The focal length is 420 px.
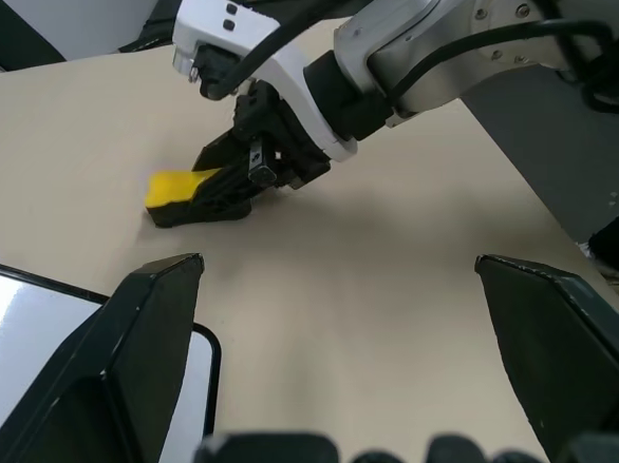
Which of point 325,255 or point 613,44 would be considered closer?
point 613,44

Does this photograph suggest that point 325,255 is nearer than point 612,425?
No

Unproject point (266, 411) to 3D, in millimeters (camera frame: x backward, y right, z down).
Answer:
(-201, -21, 88)

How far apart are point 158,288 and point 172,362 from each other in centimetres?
1.8

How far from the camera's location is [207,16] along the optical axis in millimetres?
197

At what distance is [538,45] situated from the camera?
0.640 ft

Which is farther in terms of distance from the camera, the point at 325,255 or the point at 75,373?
the point at 325,255

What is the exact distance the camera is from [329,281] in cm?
25.3

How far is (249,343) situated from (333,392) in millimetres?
54

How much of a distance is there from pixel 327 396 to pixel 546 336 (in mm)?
148

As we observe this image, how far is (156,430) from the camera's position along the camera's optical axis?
7.4cm

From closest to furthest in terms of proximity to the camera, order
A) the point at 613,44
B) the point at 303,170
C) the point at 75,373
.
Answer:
1. the point at 75,373
2. the point at 613,44
3. the point at 303,170

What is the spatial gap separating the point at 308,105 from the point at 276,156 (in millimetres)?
42

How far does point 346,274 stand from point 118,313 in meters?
0.197

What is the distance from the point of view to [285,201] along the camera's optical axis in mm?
303

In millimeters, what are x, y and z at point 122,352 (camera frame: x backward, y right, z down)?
(-61, -28, 18)

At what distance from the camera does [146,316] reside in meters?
0.068

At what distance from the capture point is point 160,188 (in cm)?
28.3

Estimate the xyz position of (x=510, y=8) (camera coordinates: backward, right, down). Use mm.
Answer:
(-183, 89, -99)

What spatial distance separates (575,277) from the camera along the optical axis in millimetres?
76

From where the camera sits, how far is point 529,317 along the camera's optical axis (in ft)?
0.261

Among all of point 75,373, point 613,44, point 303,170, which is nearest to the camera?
point 75,373
